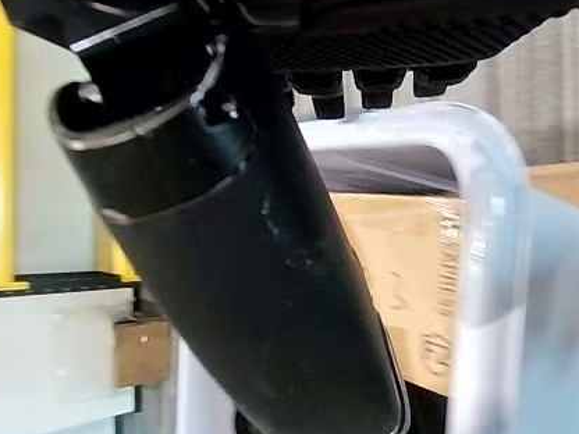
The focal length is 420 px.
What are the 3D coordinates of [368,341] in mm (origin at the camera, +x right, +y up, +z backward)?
(17, -27, -90)

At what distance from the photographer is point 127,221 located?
0.222ft

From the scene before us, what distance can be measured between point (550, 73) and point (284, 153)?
29.54 inches

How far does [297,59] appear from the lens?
0.072 metres

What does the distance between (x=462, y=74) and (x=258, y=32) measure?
50 mm

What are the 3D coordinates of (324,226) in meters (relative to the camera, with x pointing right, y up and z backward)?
(0.006, -0.002, -0.076)

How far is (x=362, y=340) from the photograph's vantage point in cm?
8.9

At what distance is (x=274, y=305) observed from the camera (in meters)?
0.076

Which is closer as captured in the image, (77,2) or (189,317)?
(77,2)

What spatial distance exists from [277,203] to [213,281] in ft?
0.057

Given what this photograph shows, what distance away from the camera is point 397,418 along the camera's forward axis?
0.315 feet

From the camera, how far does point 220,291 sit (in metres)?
0.073

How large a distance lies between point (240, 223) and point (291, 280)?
0.050 ft

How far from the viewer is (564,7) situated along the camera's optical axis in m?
0.054

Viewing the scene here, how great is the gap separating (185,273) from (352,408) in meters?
0.049

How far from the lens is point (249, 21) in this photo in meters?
0.061

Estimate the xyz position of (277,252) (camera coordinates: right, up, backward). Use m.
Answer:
(-0.002, -0.006, -0.072)

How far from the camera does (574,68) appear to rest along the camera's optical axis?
0.612 m
